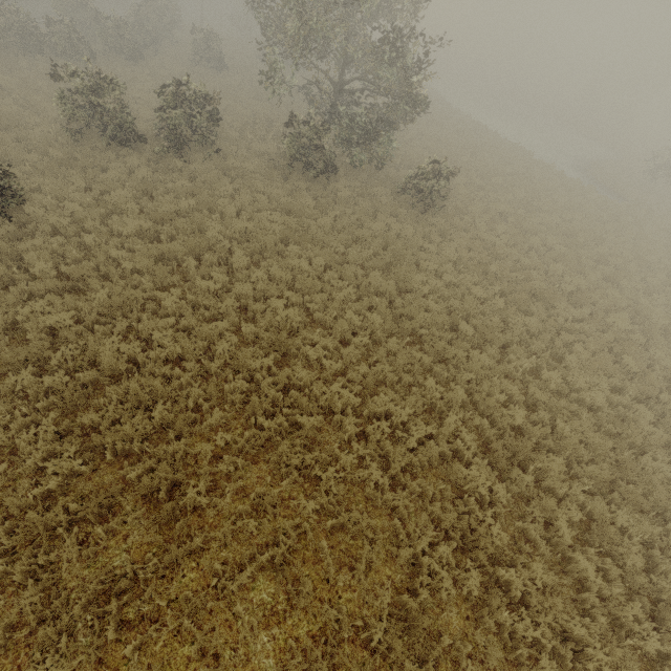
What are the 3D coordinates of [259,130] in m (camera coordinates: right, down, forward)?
(-4.33, -11.68, 19.12)

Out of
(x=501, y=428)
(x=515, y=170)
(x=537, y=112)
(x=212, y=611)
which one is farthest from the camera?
(x=537, y=112)

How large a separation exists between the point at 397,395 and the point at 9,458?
291 inches

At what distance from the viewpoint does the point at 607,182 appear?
29172 millimetres

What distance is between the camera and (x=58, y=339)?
7.46 m

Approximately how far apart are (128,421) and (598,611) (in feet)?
29.4

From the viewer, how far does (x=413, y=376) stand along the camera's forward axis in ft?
29.1

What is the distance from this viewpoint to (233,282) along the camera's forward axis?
33.1ft

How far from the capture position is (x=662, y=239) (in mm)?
20078

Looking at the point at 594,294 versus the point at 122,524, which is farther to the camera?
the point at 594,294

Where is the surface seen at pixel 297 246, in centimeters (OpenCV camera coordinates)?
(-135, -313, 1186)

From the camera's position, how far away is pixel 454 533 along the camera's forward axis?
6262 mm

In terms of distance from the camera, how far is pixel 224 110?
21.3 meters

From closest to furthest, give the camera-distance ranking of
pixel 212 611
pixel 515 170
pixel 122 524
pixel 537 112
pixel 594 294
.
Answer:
pixel 212 611 < pixel 122 524 < pixel 594 294 < pixel 515 170 < pixel 537 112

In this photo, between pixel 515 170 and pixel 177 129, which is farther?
pixel 515 170

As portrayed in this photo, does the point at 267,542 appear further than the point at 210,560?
Yes

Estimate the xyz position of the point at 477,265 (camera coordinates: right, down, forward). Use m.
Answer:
(5.68, -2.79, 13.41)

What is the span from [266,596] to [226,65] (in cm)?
3478

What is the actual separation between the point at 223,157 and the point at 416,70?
9781mm

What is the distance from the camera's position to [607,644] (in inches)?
212

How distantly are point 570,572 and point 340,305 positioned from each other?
25.5ft

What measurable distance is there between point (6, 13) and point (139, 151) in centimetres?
1447

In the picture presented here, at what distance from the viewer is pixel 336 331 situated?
30.5ft
